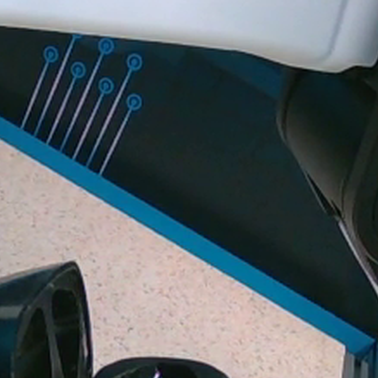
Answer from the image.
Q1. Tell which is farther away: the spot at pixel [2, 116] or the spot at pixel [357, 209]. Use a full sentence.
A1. Of the spot at pixel [2, 116] and the spot at pixel [357, 209], the one farther from the camera is the spot at pixel [2, 116].

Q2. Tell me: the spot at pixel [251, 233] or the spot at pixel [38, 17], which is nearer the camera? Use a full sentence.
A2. Of the spot at pixel [251, 233] and the spot at pixel [38, 17], the lower depth value goes to the spot at pixel [38, 17].

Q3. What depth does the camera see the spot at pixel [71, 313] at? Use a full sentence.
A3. In camera coordinates, the spot at pixel [71, 313] has a depth of 94mm.

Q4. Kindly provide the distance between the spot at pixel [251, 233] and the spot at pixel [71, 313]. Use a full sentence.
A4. Going straight from the spot at pixel [251, 233] to the spot at pixel [71, 313] covers 673mm.

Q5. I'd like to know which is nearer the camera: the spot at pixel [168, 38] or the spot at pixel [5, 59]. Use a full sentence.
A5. Between the spot at pixel [168, 38] and the spot at pixel [5, 59], the lens is nearest to the spot at pixel [168, 38].

